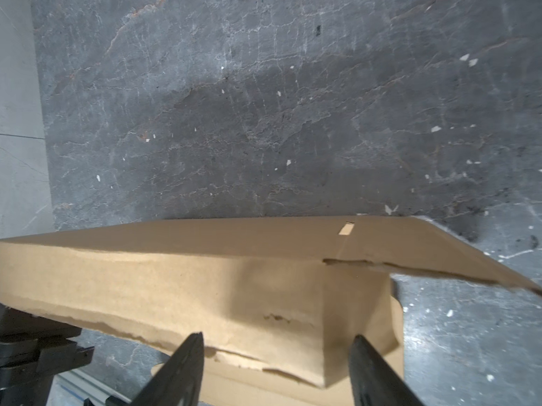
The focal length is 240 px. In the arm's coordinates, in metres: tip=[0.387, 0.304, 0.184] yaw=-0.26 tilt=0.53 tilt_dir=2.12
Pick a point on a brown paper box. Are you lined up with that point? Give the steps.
Brown paper box: at (261, 304)
Spot straight below the gripper: (276, 340)
Error right in the picture: about -0.006 m
Error up in the picture: about 0.013 m
Picture right, in the arm's axes = (cos(yaw), sin(yaw)) = (cos(-0.26), sin(-0.26)) = (0.966, -0.257)
Picture up, in the arm's axes = (-sin(yaw), cos(yaw)) = (0.257, 0.966)
Move = error right * picture right + error up * picture up = -0.006 * (0.966, -0.257) + 0.013 * (0.257, 0.966) = (-0.002, 0.014) m
Goal = tip + move = (0.387, 0.304) + (-0.002, 0.014) = (0.385, 0.318) m
Length of the move = sqrt((-0.002)^2 + 0.014^2) = 0.014 m
Lined up (within 0.02 m)? 0.014 < 0.02, so yes
